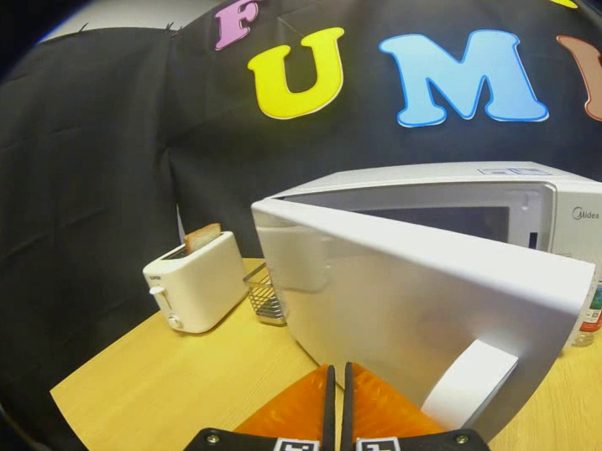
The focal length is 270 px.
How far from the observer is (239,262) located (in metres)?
0.61

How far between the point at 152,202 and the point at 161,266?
575mm

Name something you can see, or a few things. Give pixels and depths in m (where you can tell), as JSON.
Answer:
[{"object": "white microwave", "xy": [471, 197], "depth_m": 0.207}, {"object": "table", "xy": [169, 391], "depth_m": 0.323}, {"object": "handle", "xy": [468, 384]}]

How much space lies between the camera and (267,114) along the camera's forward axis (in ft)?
2.42

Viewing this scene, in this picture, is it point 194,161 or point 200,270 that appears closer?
point 200,270

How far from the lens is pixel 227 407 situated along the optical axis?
275mm

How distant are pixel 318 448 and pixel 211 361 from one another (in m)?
0.41

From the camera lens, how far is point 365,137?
630 mm

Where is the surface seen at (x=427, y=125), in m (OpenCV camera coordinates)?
(0.273, -0.272, 0.540)

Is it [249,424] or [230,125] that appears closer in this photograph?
[249,424]

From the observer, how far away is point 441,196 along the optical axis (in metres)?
0.22

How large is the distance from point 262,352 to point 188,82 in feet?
3.37

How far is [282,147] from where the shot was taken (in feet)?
2.44

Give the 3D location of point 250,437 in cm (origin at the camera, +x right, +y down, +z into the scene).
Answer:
(-2.0, 7.6, 6.2)

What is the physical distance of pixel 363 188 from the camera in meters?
0.26

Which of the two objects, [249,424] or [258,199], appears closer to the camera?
[249,424]

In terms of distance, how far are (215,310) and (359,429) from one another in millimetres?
500

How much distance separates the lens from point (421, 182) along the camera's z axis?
229 mm
